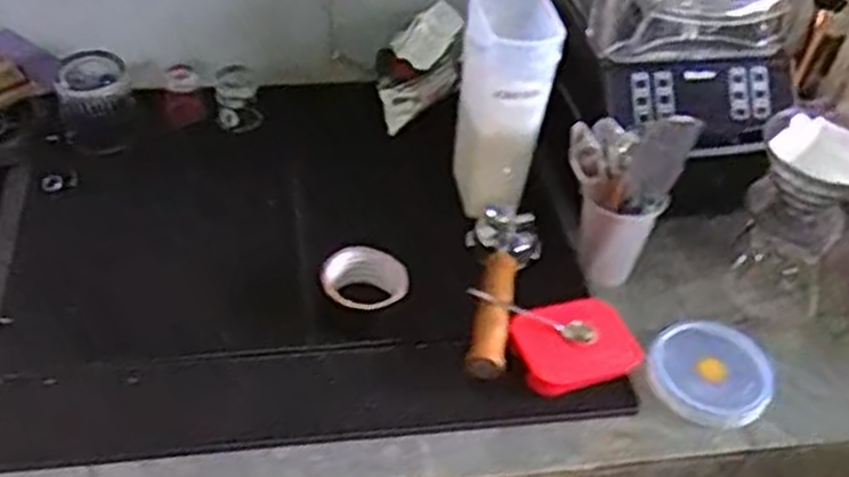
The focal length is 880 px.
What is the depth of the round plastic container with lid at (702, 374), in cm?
87.8
